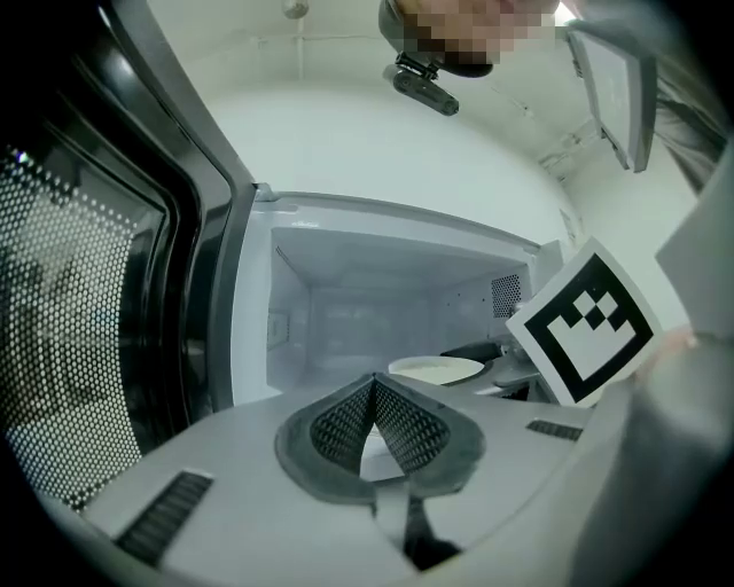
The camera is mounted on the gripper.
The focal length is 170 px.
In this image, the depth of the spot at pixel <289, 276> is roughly 20.1 centimetres.
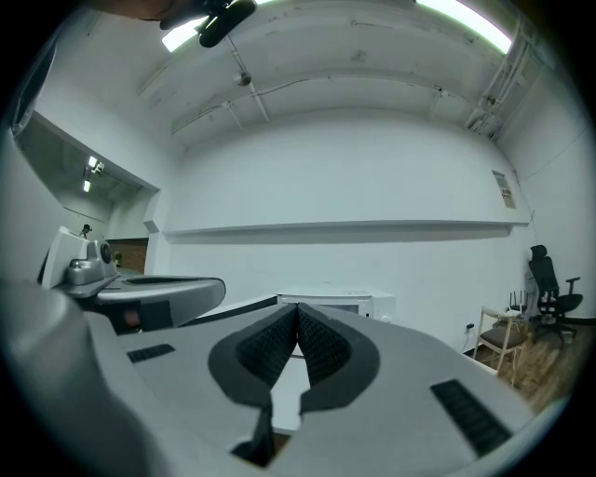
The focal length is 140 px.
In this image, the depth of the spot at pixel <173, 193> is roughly 169.3 centimetres.
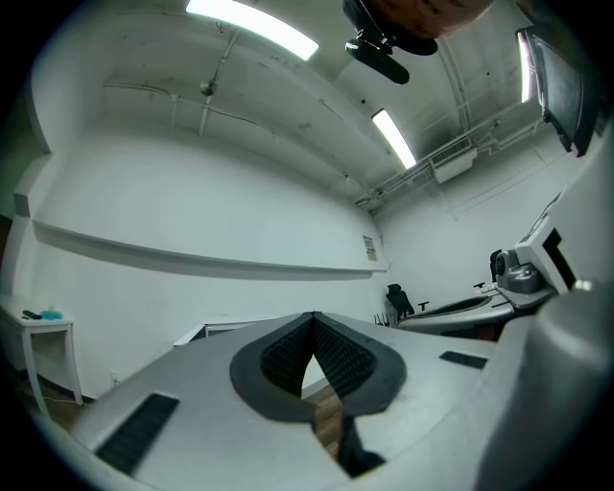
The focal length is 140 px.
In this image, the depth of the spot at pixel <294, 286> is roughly 165.3 centimetres.
